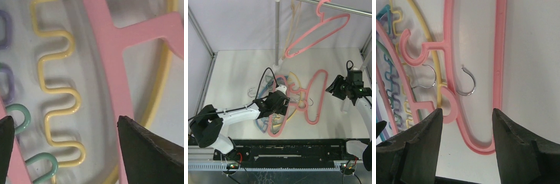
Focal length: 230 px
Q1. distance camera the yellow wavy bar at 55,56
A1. It's roughly 0.191 m from the lens.

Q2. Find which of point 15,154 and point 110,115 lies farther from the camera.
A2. Point 110,115 is deeper.

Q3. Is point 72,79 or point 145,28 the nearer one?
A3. Point 145,28, by the look of it.

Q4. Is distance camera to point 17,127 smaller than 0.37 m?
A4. Yes

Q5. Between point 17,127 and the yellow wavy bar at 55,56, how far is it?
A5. Just about 0.070 m.

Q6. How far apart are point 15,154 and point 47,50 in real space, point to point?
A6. 0.091 m or so.

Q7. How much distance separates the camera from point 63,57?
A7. 0.192 m or so.

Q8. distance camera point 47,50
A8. Close to 0.192 m.

